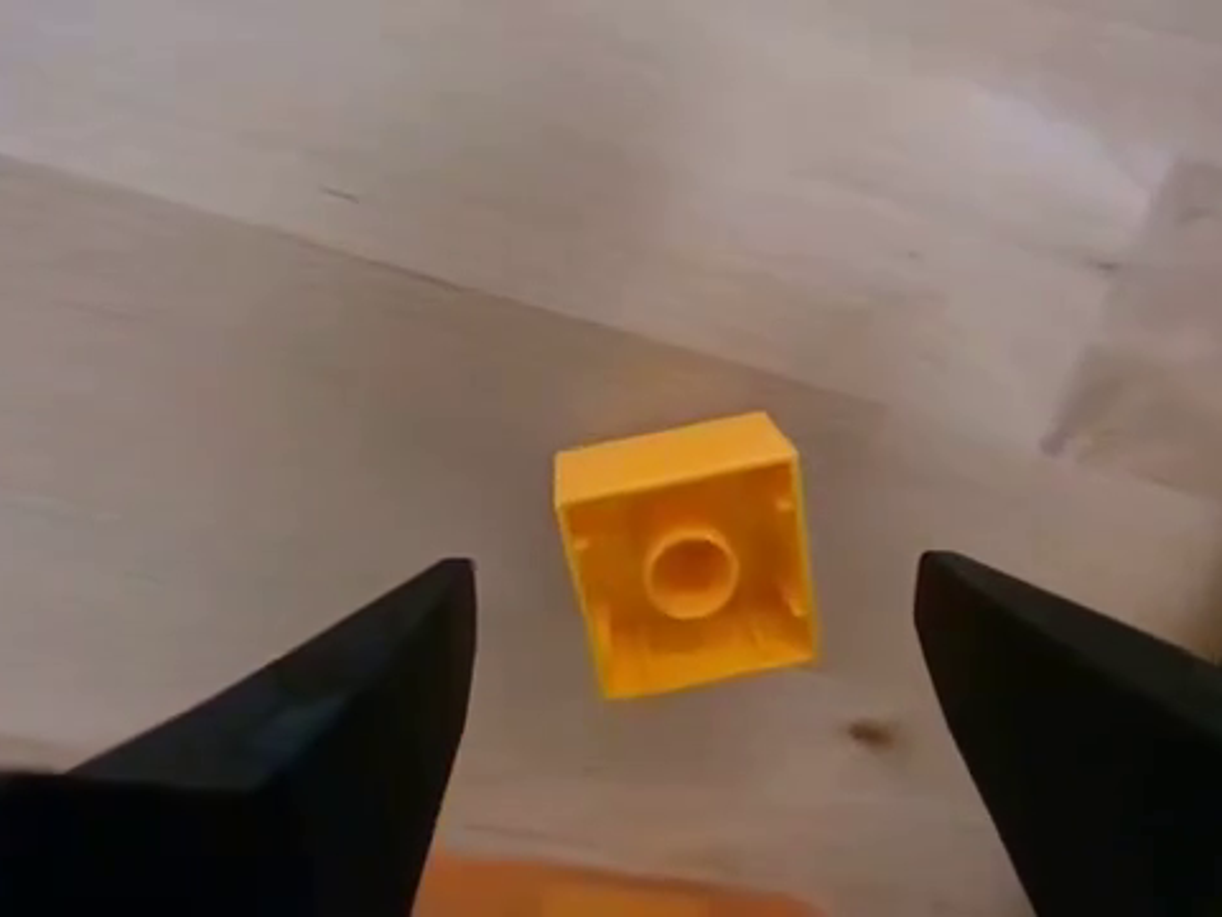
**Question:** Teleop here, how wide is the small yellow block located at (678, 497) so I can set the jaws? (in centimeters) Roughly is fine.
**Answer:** 3 cm

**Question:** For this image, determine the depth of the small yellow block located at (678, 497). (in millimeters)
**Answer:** 112 mm

